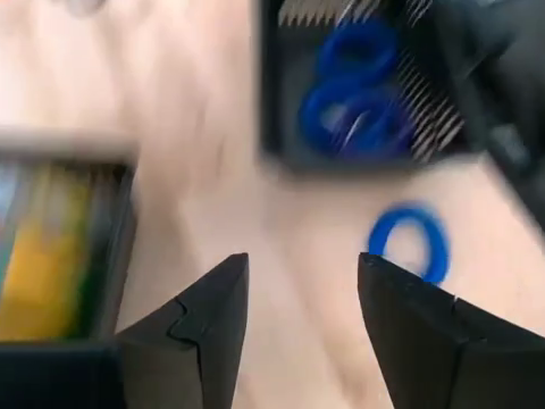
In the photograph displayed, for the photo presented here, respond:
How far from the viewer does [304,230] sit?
22.4cm

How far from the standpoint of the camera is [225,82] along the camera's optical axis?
259mm

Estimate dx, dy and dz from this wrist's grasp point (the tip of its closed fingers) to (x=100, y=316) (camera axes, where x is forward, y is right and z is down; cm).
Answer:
(4.8, -8.4, 2.8)

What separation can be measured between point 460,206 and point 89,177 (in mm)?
213

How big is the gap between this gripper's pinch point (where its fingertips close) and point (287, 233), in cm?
11.4

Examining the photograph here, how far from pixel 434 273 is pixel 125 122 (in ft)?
0.714

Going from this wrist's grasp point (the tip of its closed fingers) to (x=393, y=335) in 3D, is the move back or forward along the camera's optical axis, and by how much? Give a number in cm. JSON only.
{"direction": "back", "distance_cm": 2.8}

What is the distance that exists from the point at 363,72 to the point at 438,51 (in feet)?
0.161

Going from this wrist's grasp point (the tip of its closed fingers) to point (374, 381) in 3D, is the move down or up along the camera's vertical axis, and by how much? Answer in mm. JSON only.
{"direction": "down", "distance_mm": 75}

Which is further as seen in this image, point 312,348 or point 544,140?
point 544,140

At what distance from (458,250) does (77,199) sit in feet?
0.690

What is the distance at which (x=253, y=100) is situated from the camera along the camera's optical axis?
0.832 ft

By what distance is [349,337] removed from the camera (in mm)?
203

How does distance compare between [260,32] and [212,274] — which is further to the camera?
[260,32]

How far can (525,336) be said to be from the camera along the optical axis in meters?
0.060

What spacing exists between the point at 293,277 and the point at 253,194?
57 millimetres

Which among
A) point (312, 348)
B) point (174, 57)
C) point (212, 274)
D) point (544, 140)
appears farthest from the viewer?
point (544, 140)

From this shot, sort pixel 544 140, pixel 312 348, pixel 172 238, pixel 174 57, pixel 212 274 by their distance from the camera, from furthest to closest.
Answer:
pixel 544 140 > pixel 174 57 > pixel 172 238 > pixel 312 348 > pixel 212 274

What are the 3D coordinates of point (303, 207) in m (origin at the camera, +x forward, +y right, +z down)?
(0.228, 0.019, 0.002)

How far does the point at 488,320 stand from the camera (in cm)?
6.5

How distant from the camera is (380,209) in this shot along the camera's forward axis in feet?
0.747

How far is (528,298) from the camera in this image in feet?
0.691

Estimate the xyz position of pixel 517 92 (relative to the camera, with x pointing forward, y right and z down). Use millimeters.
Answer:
(532, 356, -163)

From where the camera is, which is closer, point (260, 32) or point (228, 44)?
point (260, 32)

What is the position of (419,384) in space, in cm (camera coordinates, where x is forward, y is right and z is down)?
(7.1, 2.9, 3.5)

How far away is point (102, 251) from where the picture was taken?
0.166 m

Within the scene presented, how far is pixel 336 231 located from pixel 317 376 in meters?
0.082
